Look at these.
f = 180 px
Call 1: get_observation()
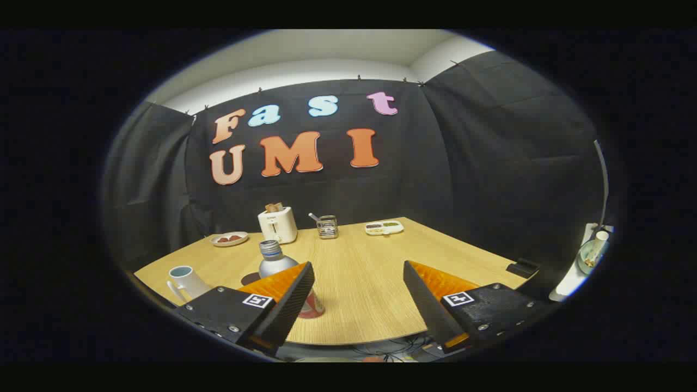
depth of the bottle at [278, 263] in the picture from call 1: 0.21 m
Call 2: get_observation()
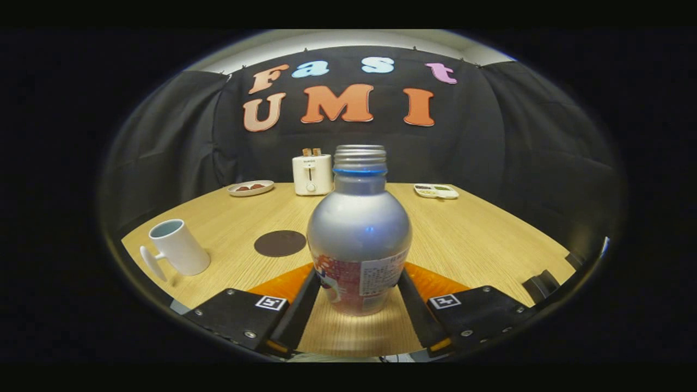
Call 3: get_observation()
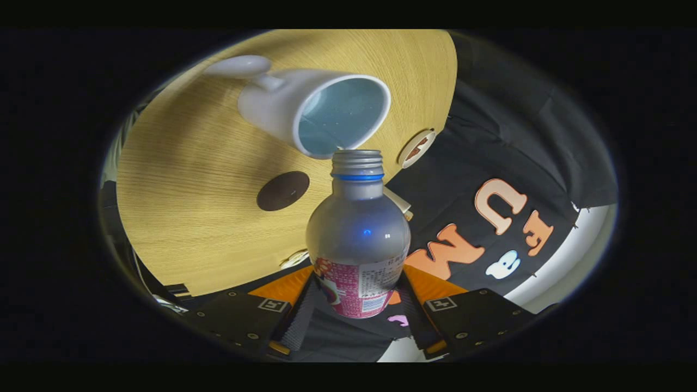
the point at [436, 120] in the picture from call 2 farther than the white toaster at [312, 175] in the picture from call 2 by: 0.13 m
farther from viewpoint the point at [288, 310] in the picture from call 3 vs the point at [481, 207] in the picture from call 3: The point at [481, 207] in the picture from call 3
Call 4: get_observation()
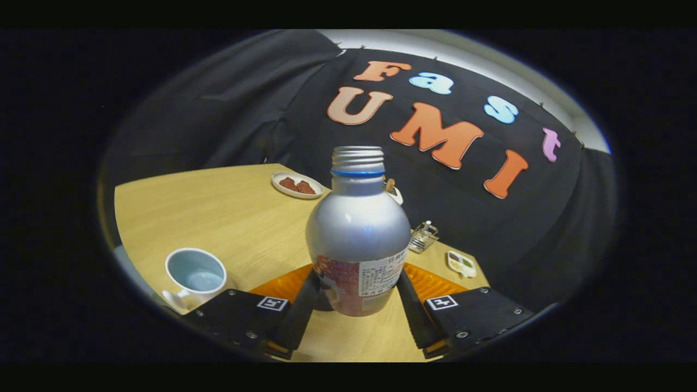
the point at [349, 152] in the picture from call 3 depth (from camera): 0.09 m
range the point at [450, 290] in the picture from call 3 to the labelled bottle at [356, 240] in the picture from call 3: 0.07 m
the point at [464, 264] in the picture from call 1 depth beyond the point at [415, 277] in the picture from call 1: 0.25 m
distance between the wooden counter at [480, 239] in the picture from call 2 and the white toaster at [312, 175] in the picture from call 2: 0.60 m
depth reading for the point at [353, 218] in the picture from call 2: 0.09 m
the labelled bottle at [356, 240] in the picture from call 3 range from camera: 0.09 m
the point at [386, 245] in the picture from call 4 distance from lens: 0.09 m
